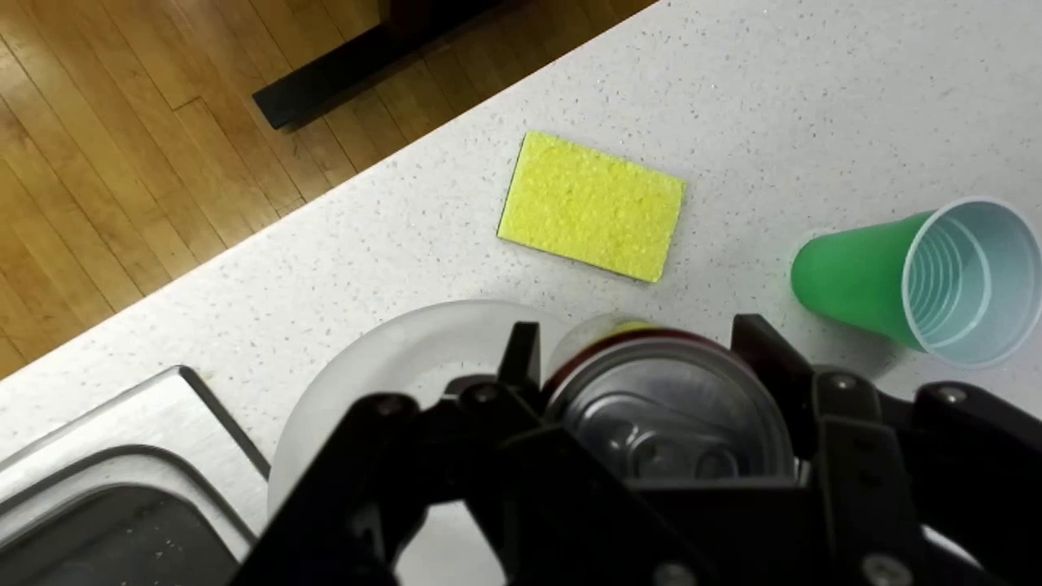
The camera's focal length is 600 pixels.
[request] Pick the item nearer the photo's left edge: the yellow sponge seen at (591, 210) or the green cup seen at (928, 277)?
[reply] the yellow sponge
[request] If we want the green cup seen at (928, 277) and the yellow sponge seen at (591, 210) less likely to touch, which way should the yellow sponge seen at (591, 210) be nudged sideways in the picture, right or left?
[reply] left
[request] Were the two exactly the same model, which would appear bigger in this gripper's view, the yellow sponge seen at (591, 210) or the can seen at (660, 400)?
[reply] the can
